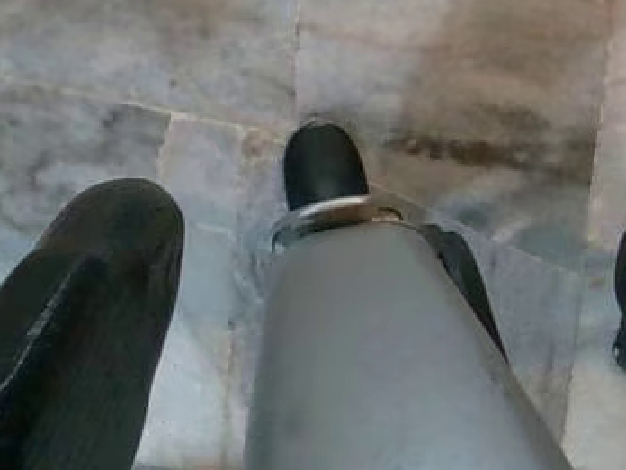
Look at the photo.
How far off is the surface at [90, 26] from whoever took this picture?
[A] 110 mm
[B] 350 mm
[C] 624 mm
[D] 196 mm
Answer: [C]
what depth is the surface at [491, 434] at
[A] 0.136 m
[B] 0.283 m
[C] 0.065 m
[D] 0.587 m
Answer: [A]
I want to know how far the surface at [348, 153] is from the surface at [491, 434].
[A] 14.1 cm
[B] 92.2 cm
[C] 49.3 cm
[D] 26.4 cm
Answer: [C]
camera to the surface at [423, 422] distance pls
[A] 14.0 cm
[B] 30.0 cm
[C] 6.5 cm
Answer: [A]
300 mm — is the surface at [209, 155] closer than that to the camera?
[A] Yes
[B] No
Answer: [B]
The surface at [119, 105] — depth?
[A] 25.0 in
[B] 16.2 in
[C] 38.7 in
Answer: [A]
